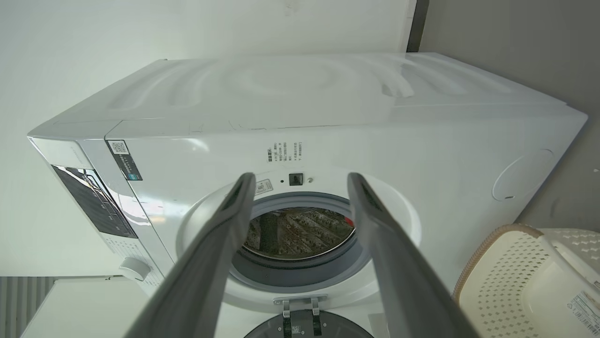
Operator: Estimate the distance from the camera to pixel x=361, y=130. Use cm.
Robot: 31.2
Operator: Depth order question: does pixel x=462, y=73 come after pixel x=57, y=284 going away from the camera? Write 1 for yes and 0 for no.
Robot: 0
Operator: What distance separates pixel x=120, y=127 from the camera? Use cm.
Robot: 30.9
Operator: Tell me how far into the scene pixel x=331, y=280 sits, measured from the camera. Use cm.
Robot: 57.8
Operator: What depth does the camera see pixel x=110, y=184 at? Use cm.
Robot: 33.4
